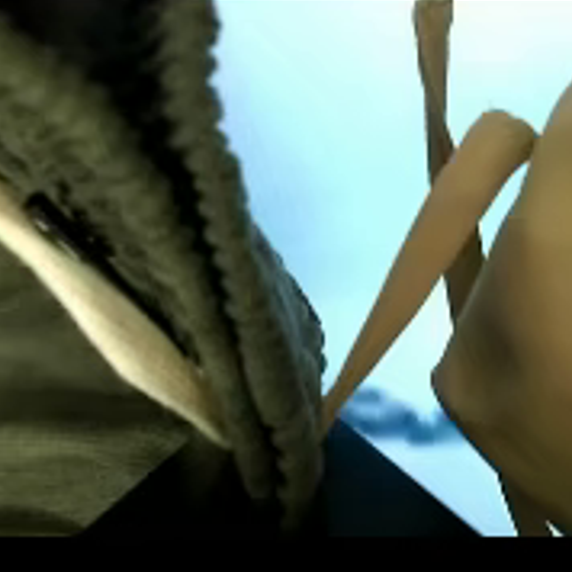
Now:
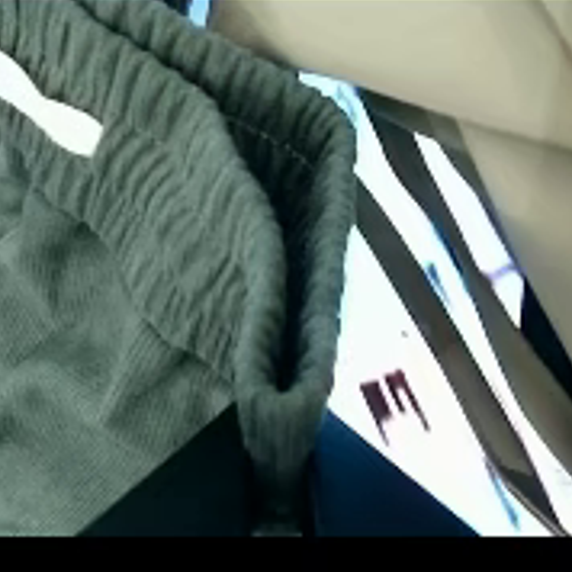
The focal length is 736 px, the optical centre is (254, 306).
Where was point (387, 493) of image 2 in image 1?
on the gripper
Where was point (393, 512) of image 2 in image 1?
on the gripper
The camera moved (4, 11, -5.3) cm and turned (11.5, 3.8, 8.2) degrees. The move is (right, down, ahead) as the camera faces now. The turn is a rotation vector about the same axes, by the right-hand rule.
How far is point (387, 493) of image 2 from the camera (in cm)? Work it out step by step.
Same point in image 1: it moves with the camera, so can't triangulate
Depth ≈ 13.5 cm
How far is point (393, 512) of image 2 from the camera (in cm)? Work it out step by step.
Same point in image 1: it moves with the camera, so can't triangulate
Depth ≈ 12.9 cm
